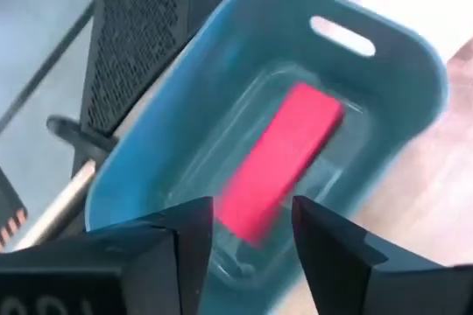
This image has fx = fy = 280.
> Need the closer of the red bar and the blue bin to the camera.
The blue bin is closer.
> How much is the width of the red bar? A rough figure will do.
roughly 0.03 metres
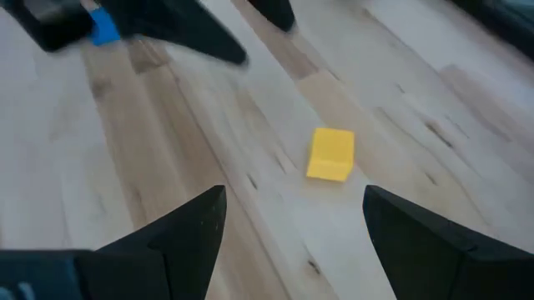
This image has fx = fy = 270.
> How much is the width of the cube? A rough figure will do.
roughly 0.03 metres
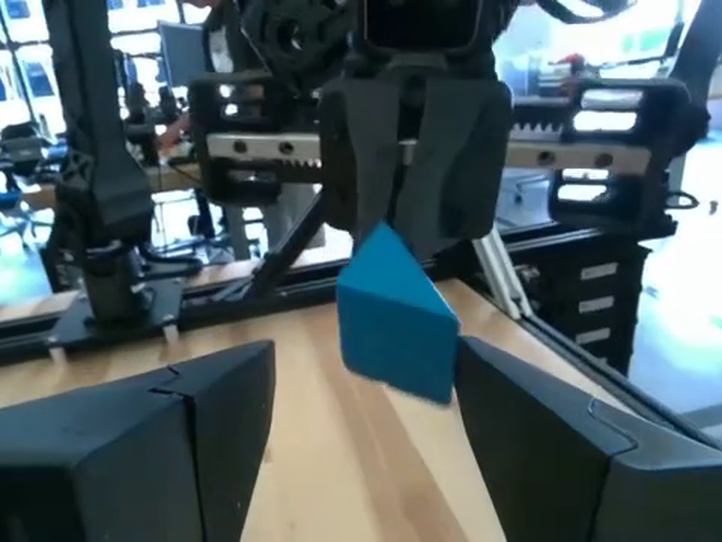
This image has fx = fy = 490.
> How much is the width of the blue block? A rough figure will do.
roughly 0.03 metres
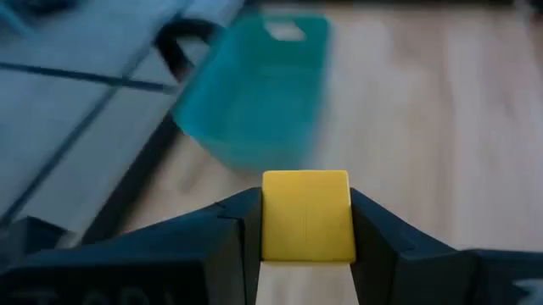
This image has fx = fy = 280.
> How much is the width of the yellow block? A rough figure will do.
roughly 0.03 metres
